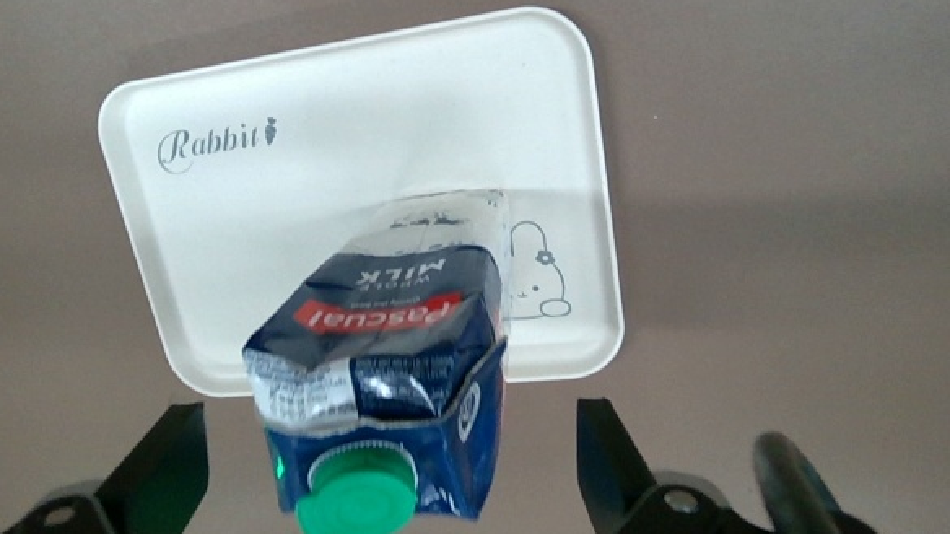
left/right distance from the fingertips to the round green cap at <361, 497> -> 8 mm to the left
